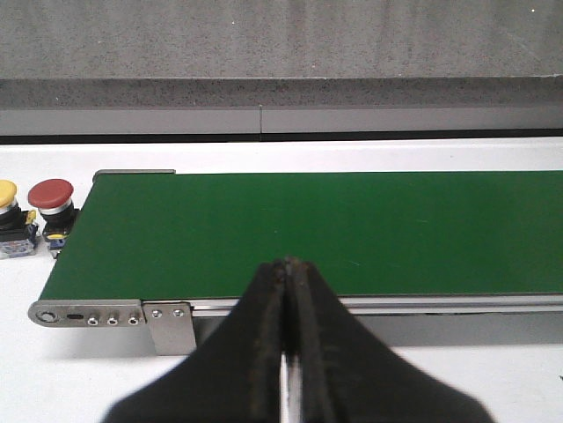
In the wrist camera's frame, what's the left/right, up/down and forward/back translation from the yellow button at (9, 189) to the red button at (51, 193)?
A) 41 millimeters right, then 4 millimeters down, then 5 millimeters back
B) 41 millimeters left, then 4 millimeters down, then 5 millimeters back
A
Considering only width, is the red button at (51, 193) too wide to pass between fingers opened to 20 millimeters?
A) No
B) Yes
B
